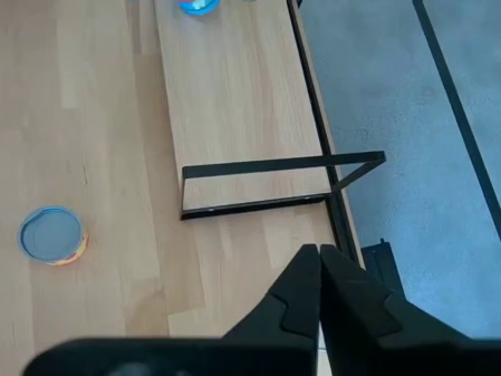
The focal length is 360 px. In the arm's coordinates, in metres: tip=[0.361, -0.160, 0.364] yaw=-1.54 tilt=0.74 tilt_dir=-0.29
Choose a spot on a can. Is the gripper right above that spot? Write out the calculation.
Can: pixel (53, 238)
Where the gripper would land: (203, 306)
Error right in the image ~ -0.173 m
Error up in the image ~ 0.068 m
Image right, in the arm's axes = (cos(yaw), sin(yaw)) = (cos(-1.54), sin(-1.54)) = (0.031, -1.000)
Image up, in the arm's axes = (-sin(yaw), cos(yaw)) = (1.000, 0.031)
Move = error right * image right + error up * image up = -0.173 * (0.031, -1.000) + 0.068 * (1.000, 0.031) = (0.063, 0.175) m
Goal = tip + move = (0.361, -0.160) + (0.063, 0.175) = (0.424, 0.015) m
Length of the move = sqrt(0.063**2 + 0.175**2) = 0.186 m
Lined up (within 0.02 m)? 0.186 >= 0.02, so no
